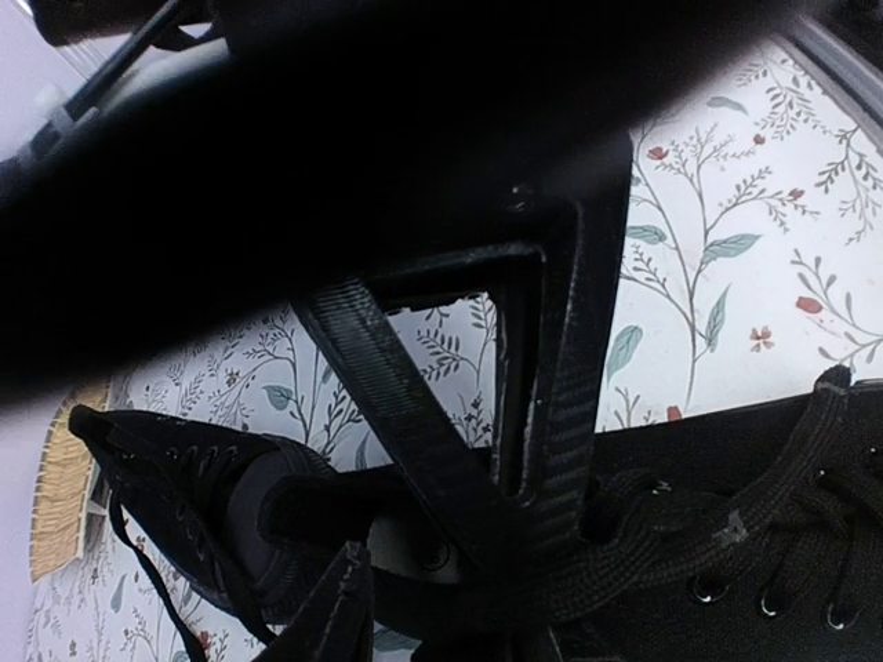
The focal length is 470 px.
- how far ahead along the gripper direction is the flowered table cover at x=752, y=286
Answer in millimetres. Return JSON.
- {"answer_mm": 87}
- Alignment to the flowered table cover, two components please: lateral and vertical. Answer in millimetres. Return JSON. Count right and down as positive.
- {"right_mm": 124, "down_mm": -33}
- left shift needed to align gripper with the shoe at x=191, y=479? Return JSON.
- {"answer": true}
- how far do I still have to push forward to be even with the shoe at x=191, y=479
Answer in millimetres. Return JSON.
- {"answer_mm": 77}
